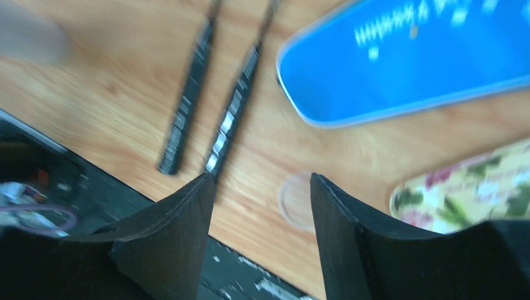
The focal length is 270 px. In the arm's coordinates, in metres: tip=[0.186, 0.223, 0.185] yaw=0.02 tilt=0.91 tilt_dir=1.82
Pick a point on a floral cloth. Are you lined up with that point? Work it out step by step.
Floral cloth: at (475, 190)
Spot straight below the gripper: (300, 164)
Gap right in the image ≈ 0.175 m
Gap up in the image ≈ -0.024 m
Image right, in the arm's axes = (cos(yaw), sin(yaw)) = (cos(0.02), sin(0.02)) = (1.000, 0.020)
Image up, in the arm's axes = (-sin(yaw), cos(yaw)) = (-0.020, 1.000)
Move = gap right × image right + gap up × image up = 0.175 × (1.000, 0.020) + (-0.024) × (-0.020, 1.000) = (0.175, -0.021) m
Goal = tip + move = (0.186, 0.223) + (0.175, -0.021) = (0.361, 0.202) m
Length of the move = √(0.175² + (-0.021)²) = 0.176 m
Lined up (within 0.02 m)? 0.176 ≥ 0.02, so no
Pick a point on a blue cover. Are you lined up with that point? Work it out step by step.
Blue cover: at (394, 57)
Spot straight below the gripper: (300, 164)
Gap right in the image ≈ 0.098 m
Gap up in the image ≈ 0.108 m
Image right, in the arm's axes = (cos(yaw), sin(yaw)) = (cos(0.02), sin(0.02)) = (1.000, 0.020)
Image up, in the arm's axes = (-sin(yaw), cos(yaw)) = (-0.020, 1.000)
Move = gap right × image right + gap up × image up = 0.098 × (1.000, 0.020) + 0.108 × (-0.020, 1.000) = (0.096, 0.110) m
Goal = tip + move = (0.186, 0.223) + (0.096, 0.110) = (0.282, 0.333) m
Length of the move = √(0.096² + 0.110²) = 0.146 m
Lined up (within 0.02 m)? 0.146 ≥ 0.02, so no
